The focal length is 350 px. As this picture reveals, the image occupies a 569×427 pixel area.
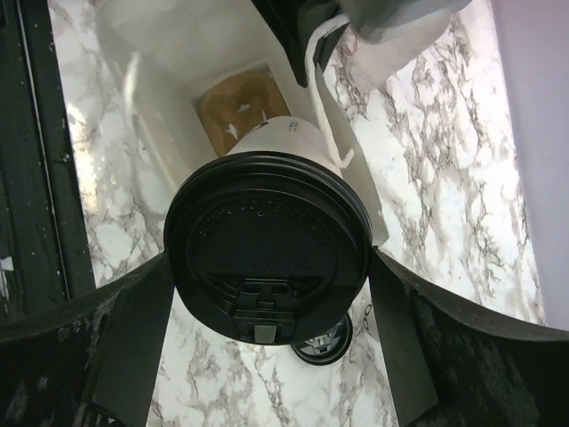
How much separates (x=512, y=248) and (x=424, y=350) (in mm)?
638

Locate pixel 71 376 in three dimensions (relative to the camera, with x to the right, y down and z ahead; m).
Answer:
(-0.047, 0.036, 0.076)

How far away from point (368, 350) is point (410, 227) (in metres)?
0.203

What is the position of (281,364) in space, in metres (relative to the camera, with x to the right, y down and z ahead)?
(-0.004, 0.215, 0.497)

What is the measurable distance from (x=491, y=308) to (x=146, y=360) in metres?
0.635

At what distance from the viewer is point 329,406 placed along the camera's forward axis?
1.677 ft

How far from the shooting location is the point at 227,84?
416 millimetres

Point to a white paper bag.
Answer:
[163,124]

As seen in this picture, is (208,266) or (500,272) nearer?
(208,266)

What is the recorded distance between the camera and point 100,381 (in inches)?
3.44

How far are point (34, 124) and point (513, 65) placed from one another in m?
0.755

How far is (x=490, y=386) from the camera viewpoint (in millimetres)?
61

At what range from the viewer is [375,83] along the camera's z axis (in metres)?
0.522

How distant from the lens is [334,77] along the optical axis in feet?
1.777

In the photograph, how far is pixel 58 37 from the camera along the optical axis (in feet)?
1.462

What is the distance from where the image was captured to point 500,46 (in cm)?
62.8

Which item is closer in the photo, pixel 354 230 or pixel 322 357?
pixel 354 230

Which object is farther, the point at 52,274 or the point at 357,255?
the point at 52,274
